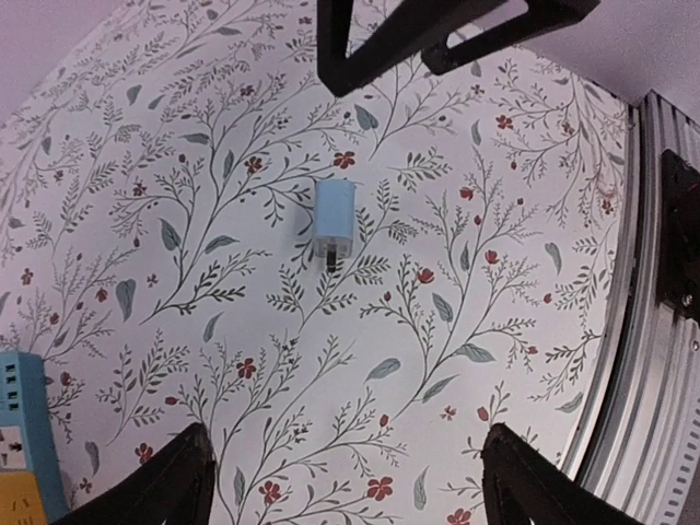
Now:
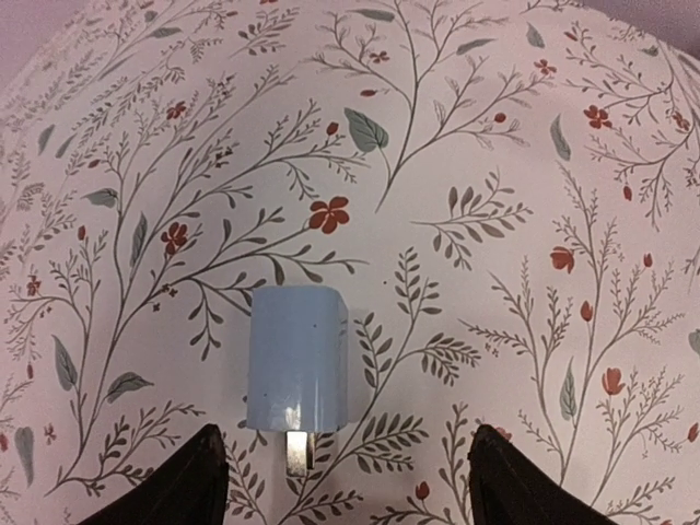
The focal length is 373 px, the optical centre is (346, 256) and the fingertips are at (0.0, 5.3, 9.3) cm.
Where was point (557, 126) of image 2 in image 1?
[476, 125]
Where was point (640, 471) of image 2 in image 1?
[511, 310]
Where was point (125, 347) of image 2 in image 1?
[220, 222]
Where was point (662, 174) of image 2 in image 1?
[541, 158]
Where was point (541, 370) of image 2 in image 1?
[450, 244]
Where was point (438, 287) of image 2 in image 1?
[398, 198]
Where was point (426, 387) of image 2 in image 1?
[390, 244]
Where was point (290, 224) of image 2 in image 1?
[323, 162]
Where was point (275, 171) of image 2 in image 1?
[314, 134]
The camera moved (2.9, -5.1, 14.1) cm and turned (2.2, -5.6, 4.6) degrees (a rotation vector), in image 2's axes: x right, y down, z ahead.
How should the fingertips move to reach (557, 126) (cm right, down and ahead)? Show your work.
Same point in image 1: (476, 125)
Lens distortion: too large to triangulate
Depth ≈ 16.9 cm
Right of the camera ≈ 11.2 cm
Down from the camera ≈ -6.9 cm
Offset = (right, down, depth) - fingertips = (11.2, -6.9, 16.9) - (0.0, 5.3, 9.3) = (11.2, -12.2, 7.6) cm
Between the fingers? no
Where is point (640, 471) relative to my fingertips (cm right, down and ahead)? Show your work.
Same point in image 1: (511, 310)
Lens distortion: too large to triangulate
Depth ≈ 10.4 cm
Right of the camera ≈ 12.3 cm
Down from the camera ≈ 9.0 cm
Offset = (right, down, depth) - fingertips = (12.3, 9.0, 10.4) - (0.0, 5.3, 9.3) = (12.3, 3.7, 1.1) cm
Between the fingers? no
